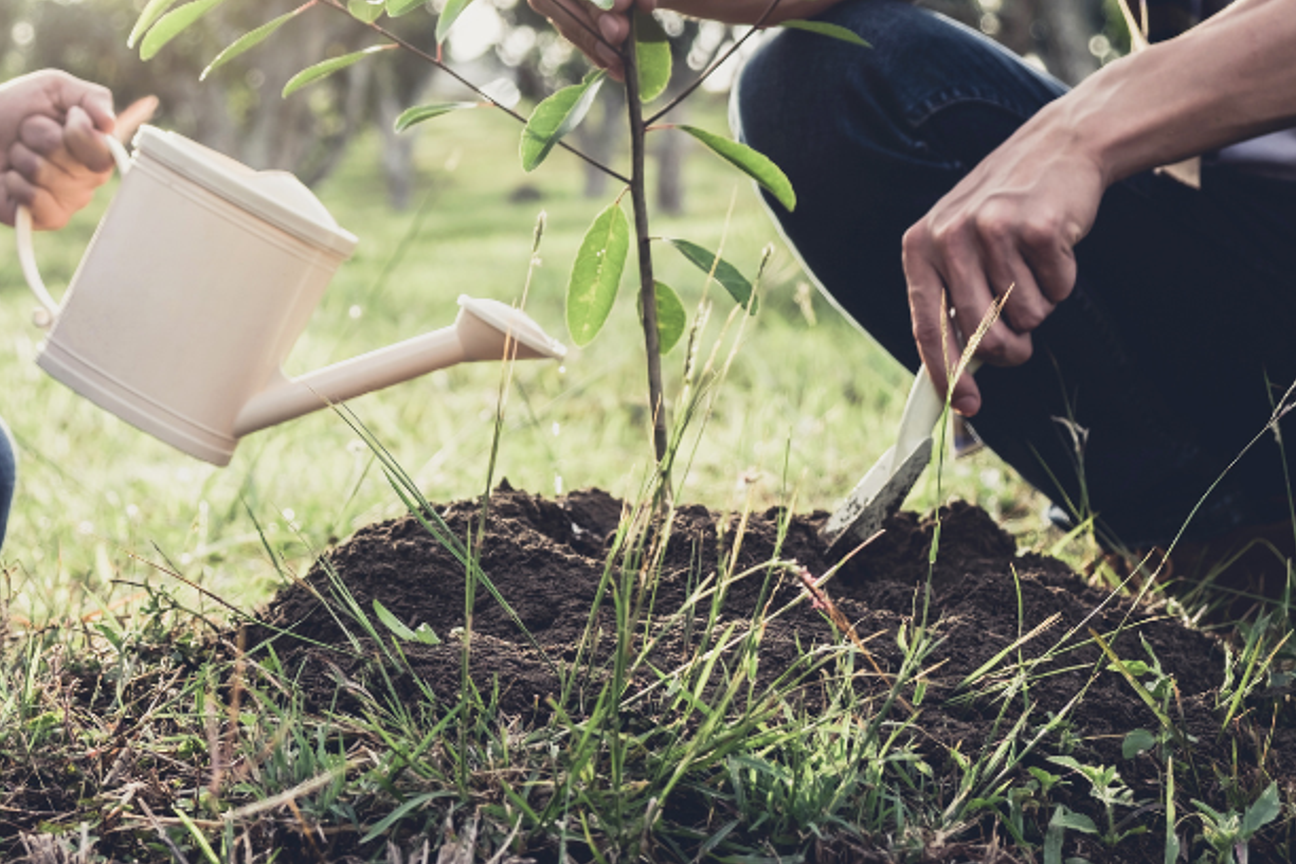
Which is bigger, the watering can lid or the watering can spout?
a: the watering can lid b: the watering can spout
b
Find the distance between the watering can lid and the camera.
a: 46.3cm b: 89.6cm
b
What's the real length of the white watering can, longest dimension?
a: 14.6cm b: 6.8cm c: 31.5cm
c
